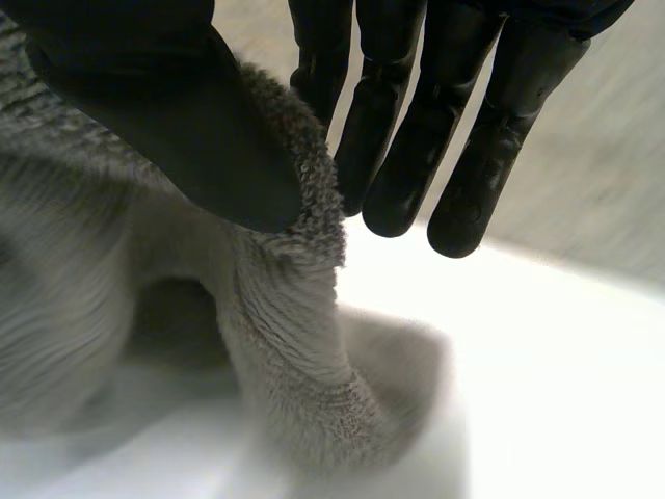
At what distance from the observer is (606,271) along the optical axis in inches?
22.62

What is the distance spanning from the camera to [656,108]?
0.505 meters

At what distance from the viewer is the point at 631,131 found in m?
0.520

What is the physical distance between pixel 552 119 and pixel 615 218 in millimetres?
162

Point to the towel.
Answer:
[281, 343]

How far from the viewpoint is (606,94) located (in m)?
0.519

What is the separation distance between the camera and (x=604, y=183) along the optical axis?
54.7 cm

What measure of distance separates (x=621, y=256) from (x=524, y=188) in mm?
161

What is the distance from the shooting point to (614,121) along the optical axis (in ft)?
1.718

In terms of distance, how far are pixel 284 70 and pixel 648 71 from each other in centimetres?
50.1

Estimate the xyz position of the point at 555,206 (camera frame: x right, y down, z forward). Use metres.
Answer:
(0.321, -0.056, 0.576)

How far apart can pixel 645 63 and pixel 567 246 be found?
0.245 meters

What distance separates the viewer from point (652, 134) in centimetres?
51.4

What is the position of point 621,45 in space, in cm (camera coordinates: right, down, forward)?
(36.2, -24.8, 50.0)

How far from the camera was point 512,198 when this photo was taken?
0.594 metres

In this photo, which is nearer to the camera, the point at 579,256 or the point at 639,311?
the point at 639,311

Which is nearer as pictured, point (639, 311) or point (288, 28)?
point (639, 311)
